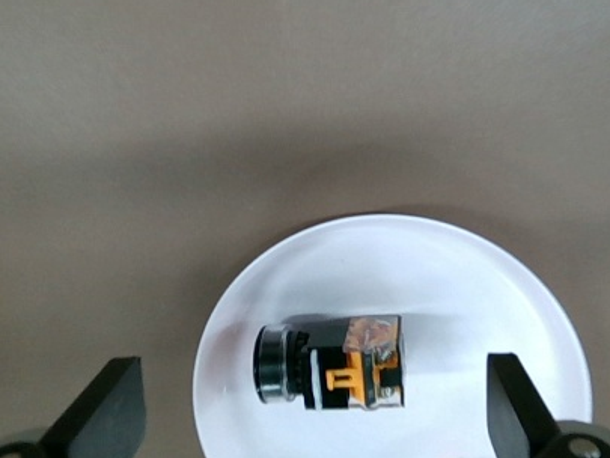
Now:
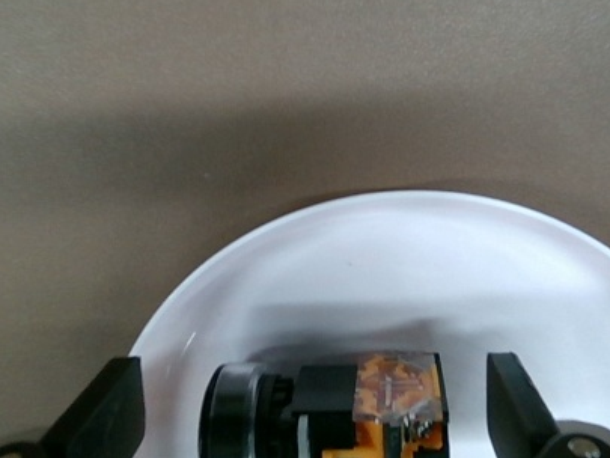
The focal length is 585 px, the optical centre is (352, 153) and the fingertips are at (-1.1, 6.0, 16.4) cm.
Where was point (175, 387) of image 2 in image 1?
[236, 342]
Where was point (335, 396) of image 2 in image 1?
[333, 339]
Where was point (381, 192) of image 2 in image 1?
[361, 214]
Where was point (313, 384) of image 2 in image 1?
[320, 333]
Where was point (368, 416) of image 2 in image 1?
[352, 349]
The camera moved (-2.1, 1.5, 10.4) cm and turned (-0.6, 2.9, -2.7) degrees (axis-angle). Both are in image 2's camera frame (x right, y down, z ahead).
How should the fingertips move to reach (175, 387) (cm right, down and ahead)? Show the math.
Same point in image 1: (236, 342)
Lens distortion: small
With the camera's turn undone = (236, 342) rotated by (0.6, -2.9, 2.7) degrees = (197, 331)
Parallax in y = 331 − 387 = -56 px
Pixels from centre = 331 − 153 = 178 px
Depth = (focal length × move down − pixels from centre × move ahead) / parallax = (585 × 1.5 − 178 × 10.4) / (-56) = (877.5 − 1851.2) / (-56) = -973.7 / (-56) = 17.4 cm
Right of the camera = (x − centre x) × depth / focal length = (175 − 352) × 17.4 / 585 = -5.3 cm
Down from the camera = (y − centre y) × depth / focal length = (387 − 153) × 17.4 / 585 = 7.0 cm
Offset = (right, down, depth) − fingertips = (-5.3, 7.0, 17.4) − (-1.1, 6.0, 16.4) = (-4.2, 1.0, 1.0) cm
Would the fingertips close on that exact spot? maybe
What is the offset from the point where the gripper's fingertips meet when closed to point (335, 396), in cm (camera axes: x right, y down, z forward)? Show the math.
Same point in image 1: (333, 339)
Lens distortion: small
With the camera's turn undone = (333, 339) rotated by (0.6, -2.9, 2.7) degrees = (295, 331)
Parallax in y = 331 − 396 = -65 px
Pixels from centre = 331 − 153 = 178 px
Depth = (focal length × move down − pixels from centre × move ahead) / parallax = (585 × 1.5 − 178 × 10.4) / (-65) = (877.5 − 1851.2) / (-65) = -973.7 / (-65) = 15.0 cm
Right of the camera = (x − centre x) × depth / focal length = (335 − 352) × 15.0 / 585 = -0.4 cm
Down from the camera = (y − centre y) × depth / focal length = (396 − 153) × 15.0 / 585 = 6.2 cm
Offset = (right, down, depth) − fingertips = (-0.4, 6.2, 15.0) − (-1.1, 6.0, 16.4) = (0.7, 0.2, -1.4) cm
Would the fingertips close on that exact spot? yes
